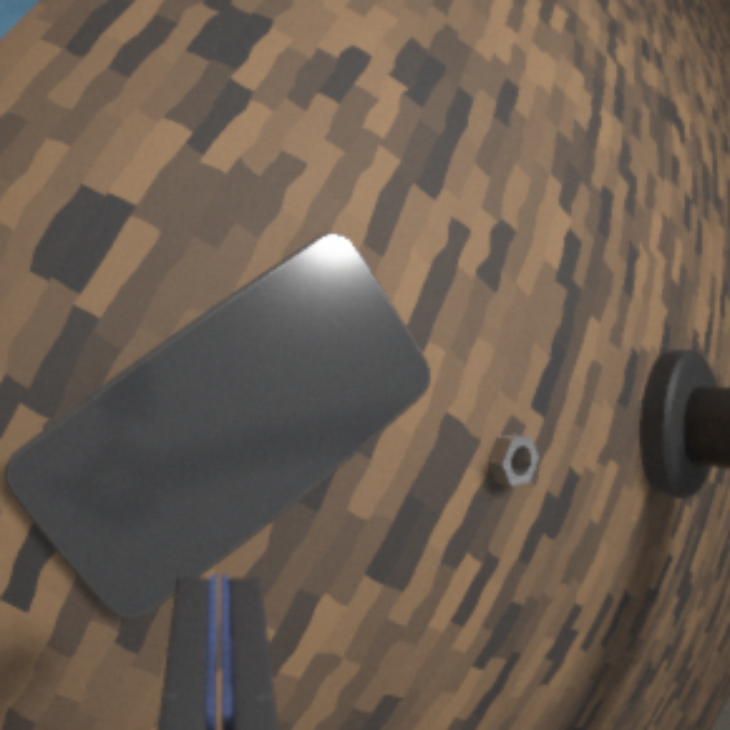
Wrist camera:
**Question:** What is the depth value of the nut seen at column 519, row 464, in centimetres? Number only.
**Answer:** 20.7

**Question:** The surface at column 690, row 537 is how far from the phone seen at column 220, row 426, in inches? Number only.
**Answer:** 13.8

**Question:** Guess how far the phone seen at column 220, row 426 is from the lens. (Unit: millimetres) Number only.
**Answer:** 145

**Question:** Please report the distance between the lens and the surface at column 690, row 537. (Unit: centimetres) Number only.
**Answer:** 30.1

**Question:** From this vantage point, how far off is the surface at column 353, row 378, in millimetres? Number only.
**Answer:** 166

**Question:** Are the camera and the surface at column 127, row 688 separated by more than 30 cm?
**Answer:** no

